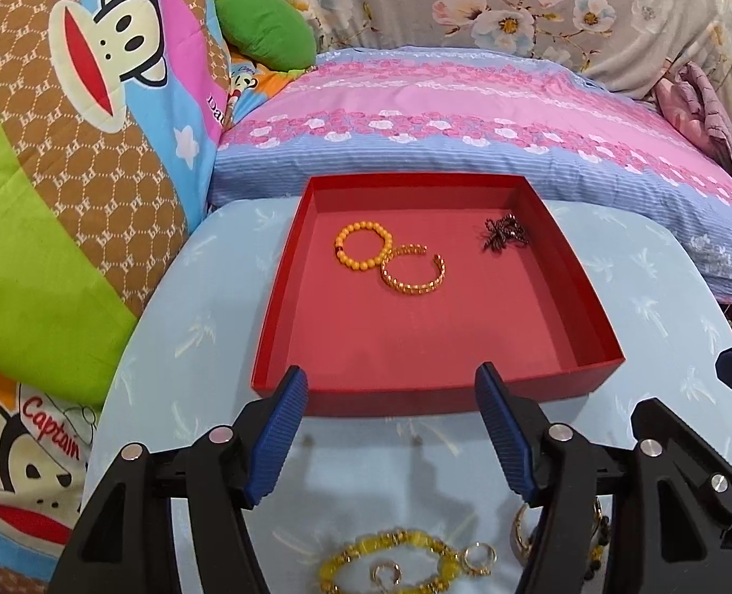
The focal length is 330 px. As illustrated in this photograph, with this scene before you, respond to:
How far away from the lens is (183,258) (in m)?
0.34

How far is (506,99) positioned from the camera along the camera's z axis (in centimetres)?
55.4

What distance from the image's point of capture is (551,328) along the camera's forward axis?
0.24 metres

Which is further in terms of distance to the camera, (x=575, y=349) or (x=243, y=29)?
(x=243, y=29)

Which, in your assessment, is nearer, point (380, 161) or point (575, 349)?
point (575, 349)

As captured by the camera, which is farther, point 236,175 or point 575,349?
point 236,175

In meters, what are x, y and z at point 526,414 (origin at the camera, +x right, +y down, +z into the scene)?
(0.045, 0.034, 0.081)

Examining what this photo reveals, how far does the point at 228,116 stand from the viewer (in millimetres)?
467

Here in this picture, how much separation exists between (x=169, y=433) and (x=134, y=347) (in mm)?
103

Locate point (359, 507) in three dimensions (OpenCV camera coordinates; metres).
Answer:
(-0.006, 0.131, 0.175)

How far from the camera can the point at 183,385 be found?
234mm

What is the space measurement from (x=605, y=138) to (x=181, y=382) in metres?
0.74

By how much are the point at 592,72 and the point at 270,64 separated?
1.07m

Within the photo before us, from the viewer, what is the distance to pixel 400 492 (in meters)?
0.18

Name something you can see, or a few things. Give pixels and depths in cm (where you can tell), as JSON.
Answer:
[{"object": "green cushion", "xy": [266, 25], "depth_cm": 58.2}, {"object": "bed", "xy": [497, 110], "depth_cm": 50.5}, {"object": "small gold ring", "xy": [386, 573]}, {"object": "red tray", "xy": [420, 395], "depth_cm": 17.9}, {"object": "monkey-print quilt", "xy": [94, 94]}]

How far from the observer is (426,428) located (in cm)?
20.6

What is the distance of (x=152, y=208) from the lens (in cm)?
29.6

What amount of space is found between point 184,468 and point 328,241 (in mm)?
284
